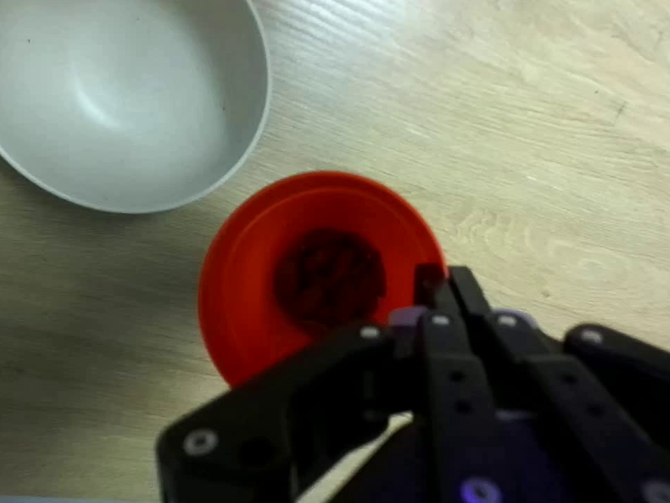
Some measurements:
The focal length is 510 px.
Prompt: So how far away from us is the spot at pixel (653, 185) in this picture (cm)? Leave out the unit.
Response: 46.0

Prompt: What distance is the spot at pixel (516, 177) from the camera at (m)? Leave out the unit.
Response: 0.417

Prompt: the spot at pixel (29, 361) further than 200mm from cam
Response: Yes.

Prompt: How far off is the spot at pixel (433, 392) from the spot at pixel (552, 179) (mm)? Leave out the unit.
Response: 383

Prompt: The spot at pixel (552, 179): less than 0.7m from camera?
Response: Yes.

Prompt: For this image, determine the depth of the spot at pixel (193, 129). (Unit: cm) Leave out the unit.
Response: 32.5

